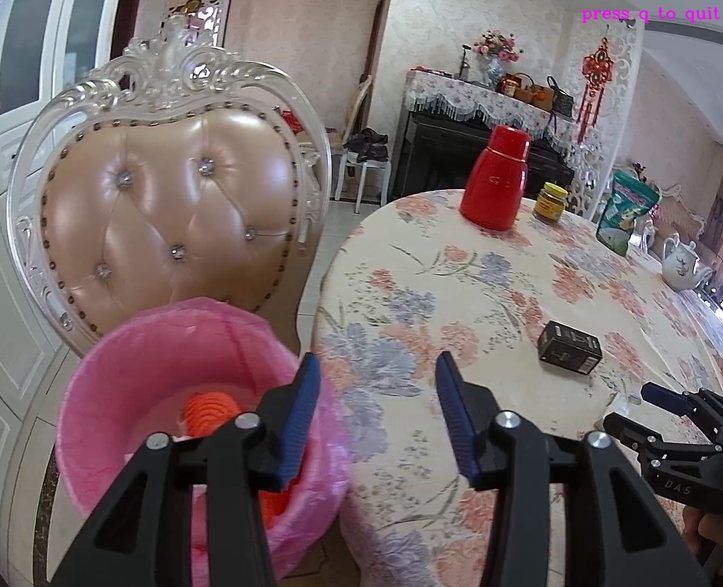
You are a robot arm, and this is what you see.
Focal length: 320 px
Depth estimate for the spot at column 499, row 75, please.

It's roughly 200.0 centimetres from the lens.

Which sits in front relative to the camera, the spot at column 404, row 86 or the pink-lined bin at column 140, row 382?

It looks like the pink-lined bin at column 140, row 382 is nearer.

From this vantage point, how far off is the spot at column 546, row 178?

Roughly 230.9 centimetres from the viewpoint.

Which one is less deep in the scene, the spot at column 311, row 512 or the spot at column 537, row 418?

The spot at column 311, row 512 is the nearer one.

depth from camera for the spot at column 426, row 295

Roughly 43.2 centimetres.

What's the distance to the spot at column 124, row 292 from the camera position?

I'd say 36.6 centimetres.

